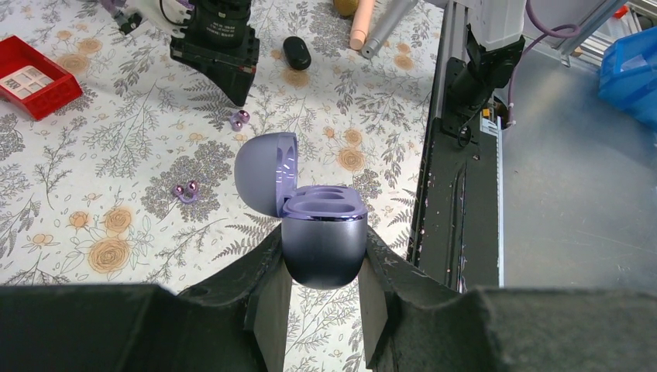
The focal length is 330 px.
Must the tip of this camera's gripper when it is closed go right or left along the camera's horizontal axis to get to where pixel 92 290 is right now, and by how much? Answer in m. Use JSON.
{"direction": "left", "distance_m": 0.022}

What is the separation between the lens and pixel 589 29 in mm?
732

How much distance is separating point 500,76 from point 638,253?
1.245ft

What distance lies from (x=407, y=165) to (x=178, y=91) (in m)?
0.356

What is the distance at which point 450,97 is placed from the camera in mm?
594

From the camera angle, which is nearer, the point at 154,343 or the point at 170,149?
the point at 154,343

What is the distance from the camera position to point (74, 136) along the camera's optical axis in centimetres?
41.2

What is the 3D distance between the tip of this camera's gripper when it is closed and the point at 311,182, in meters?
0.315

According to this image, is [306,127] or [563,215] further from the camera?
[563,215]

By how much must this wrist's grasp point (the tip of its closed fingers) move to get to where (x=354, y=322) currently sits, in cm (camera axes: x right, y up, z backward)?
(3.1, -13.7, -24.1)

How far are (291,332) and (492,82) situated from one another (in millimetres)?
466

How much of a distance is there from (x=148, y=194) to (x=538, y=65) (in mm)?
812

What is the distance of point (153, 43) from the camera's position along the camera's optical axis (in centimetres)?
50.9

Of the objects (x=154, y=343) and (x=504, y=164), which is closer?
(x=154, y=343)

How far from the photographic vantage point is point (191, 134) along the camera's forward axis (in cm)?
45.2

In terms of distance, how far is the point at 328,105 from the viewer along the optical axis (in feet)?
1.755

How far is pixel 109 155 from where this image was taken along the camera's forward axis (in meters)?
0.411

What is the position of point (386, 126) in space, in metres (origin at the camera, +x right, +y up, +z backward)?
(0.092, 0.102, -0.544)

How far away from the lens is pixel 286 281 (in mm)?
115

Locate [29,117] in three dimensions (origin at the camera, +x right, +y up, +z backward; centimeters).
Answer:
(-37.2, 8.9, -40.9)

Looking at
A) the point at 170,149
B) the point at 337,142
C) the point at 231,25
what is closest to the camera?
the point at 231,25

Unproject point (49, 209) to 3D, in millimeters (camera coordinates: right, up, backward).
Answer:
(-313, -22, -366)

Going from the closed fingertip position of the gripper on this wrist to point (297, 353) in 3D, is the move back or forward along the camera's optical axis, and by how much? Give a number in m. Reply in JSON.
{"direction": "forward", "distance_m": 0.212}

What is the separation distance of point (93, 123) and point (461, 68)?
2.049 feet

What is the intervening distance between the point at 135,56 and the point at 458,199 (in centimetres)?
53.0

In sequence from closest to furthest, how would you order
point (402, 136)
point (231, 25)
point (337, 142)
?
1. point (231, 25)
2. point (337, 142)
3. point (402, 136)

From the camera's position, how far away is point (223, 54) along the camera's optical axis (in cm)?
38.9
